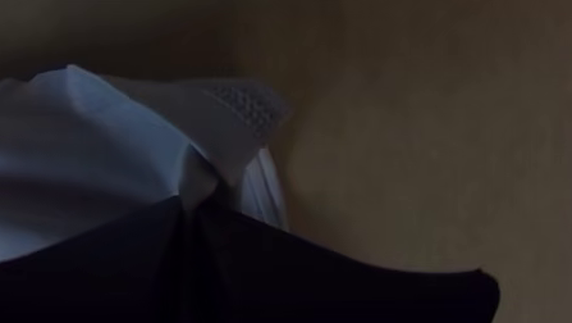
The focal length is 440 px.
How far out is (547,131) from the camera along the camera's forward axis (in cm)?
19.8

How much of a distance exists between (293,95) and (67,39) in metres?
0.117

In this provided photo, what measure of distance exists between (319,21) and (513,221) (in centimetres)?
13.8

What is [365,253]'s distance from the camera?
19.7 centimetres

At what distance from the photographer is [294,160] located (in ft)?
0.645

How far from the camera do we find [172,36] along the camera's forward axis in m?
0.195

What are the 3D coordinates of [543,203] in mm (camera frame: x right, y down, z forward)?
(134, 26, 198)

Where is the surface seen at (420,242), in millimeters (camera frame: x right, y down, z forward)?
(64, 39, 198)

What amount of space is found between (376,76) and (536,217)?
112 mm

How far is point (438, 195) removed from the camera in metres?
0.198

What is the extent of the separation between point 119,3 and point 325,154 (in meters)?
0.123

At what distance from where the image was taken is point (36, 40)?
0.638 feet

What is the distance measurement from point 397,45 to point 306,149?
0.211ft

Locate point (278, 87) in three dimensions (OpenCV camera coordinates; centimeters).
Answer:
(-0.3, -3.3, 19.6)

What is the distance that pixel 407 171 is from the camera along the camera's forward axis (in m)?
0.197

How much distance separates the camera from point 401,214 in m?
0.197

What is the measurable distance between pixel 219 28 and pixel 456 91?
116 mm

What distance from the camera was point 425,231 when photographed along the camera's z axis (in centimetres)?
19.8
